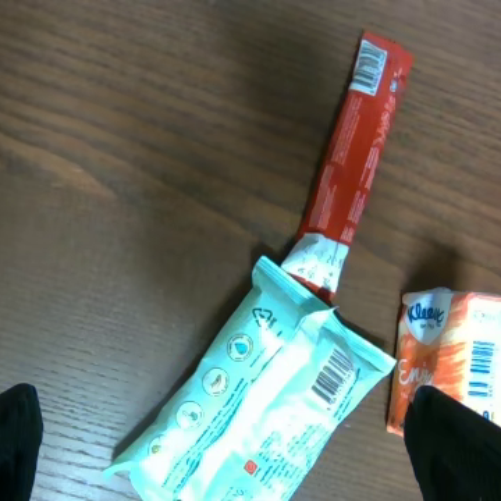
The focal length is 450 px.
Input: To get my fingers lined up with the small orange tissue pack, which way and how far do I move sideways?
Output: Right: 10.3 centimetres
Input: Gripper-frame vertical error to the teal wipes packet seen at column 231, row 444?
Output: Down: 9.9 centimetres
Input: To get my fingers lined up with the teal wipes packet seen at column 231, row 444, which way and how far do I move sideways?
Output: Right: 0.6 centimetres
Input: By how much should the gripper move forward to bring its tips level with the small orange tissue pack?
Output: 8.9 centimetres
